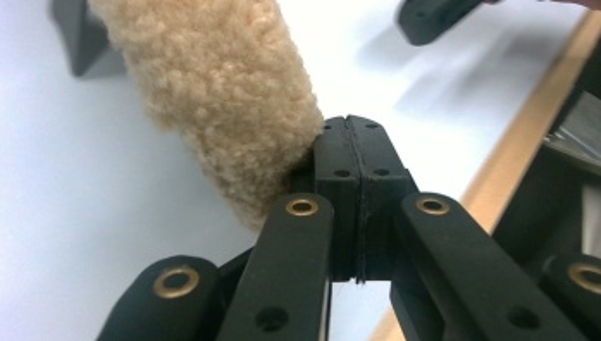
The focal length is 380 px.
Which is nearer in depth, the surface at (467,54) or the surface at (322,209)?
The surface at (322,209)
Estimate how far the surface at (43,317) lies from the surface at (322,209) in the physical scene. Answer in meters.
0.118 meters
Estimate how far from the lens the surface at (477,260) is. Answer in meters.
0.060 meters
